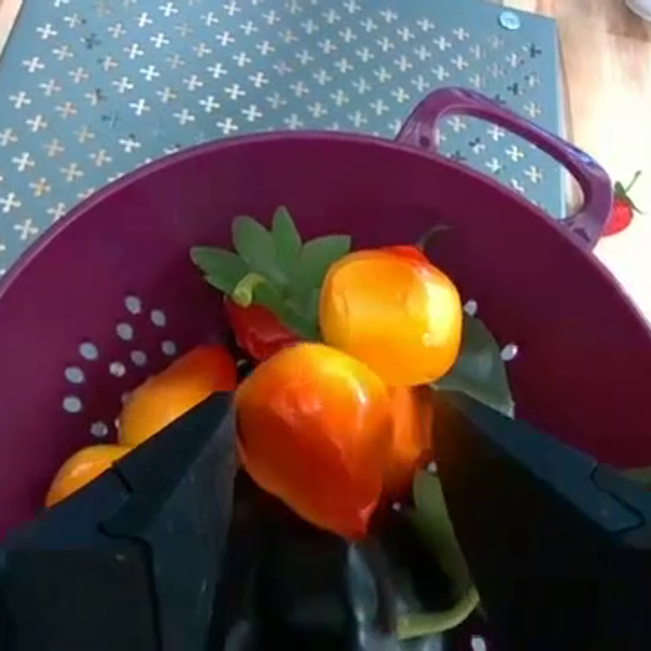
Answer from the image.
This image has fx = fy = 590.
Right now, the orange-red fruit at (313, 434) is 10 millimeters from the gripper tips.
